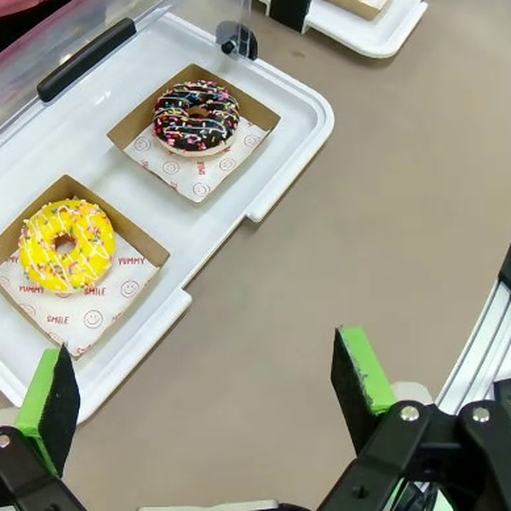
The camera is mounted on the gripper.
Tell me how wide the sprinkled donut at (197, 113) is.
9.0 cm.
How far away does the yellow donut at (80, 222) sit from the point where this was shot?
44.2 cm.
